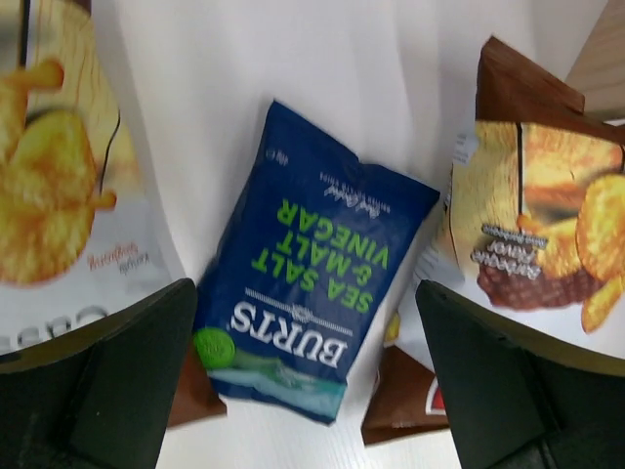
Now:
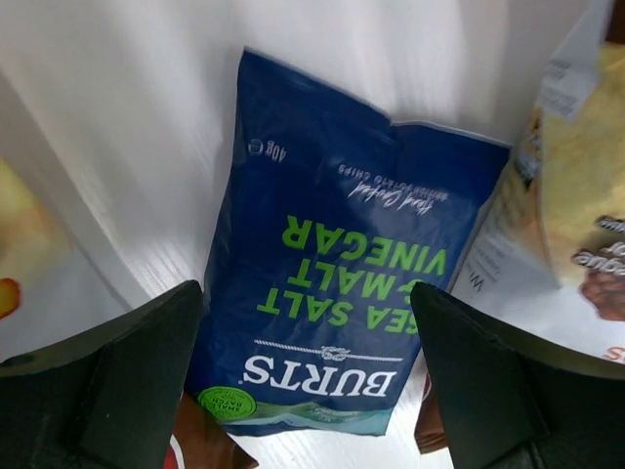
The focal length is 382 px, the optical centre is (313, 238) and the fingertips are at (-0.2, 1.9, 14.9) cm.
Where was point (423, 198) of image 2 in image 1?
[373, 206]
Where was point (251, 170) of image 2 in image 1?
[264, 168]
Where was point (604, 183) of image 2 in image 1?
[482, 201]
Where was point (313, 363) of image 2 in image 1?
[284, 318]
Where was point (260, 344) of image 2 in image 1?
[248, 294]
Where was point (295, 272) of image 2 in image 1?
[282, 239]
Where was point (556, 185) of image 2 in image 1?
[458, 206]
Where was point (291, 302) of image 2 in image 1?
[276, 263]
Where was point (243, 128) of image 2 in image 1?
[265, 143]
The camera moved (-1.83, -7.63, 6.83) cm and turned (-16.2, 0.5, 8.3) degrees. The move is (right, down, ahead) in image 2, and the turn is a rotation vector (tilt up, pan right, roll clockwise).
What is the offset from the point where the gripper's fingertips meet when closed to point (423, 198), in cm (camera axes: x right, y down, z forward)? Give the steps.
In image 1: (373, 206)
Lens distortion: small
With the camera's turn undone = (373, 206) rotated by (16.2, -0.5, -8.3) degrees = (360, 83)
Disparity in y = 83 - 198 = -115 px
Pixels from centre = 83 - 238 = -155 px
Depth = (focal length * move down - pixels from centre * move ahead) / disparity = (382 * (-7.63) - (-155) * 6.83) / (-115) = (-2914.66 - (-1058.65)) / (-115) = -1856.01 / (-115) = 16.1 cm
Right of the camera = (x - centre x) * depth / focal length = (423 - 313) * 16.1 / 382 = 4.6 cm
Down from the camera = (y - centre y) * depth / focal length = (198 - 238) * 16.1 / 382 = -1.7 cm
From the fingertips = (right, down, depth) - fingertips = (4.6, -1.7, 16.1) - (-0.2, 1.9, 14.9) = (4.8, -3.6, 1.2) cm
Between the fingers? no
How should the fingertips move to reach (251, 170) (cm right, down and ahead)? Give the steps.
In image 1: (264, 168)
Lens distortion: small
With the camera's turn undone = (264, 168) rotated by (16.2, -0.5, -8.3) degrees = (237, 56)
Disparity in y = 56 - 170 = -114 px
Pixels from centre = 56 - 238 = -182 px
Depth = (focal length * move down - pixels from centre * move ahead) / disparity = (382 * (-7.63) - (-182) * 6.83) / (-114) = (-2914.66 - (-1243.06)) / (-114) = -1671.6 / (-114) = 14.7 cm
Right of the camera = (x - centre x) * depth / focal length = (251 - 313) * 14.7 / 382 = -2.4 cm
Down from the camera = (y - centre y) * depth / focal length = (170 - 238) * 14.7 / 382 = -2.6 cm
From the fingertips = (right, down, depth) - fingertips = (-2.4, -2.6, 14.7) - (-0.2, 1.9, 14.9) = (-2.2, -4.5, -0.2) cm
Between the fingers? no
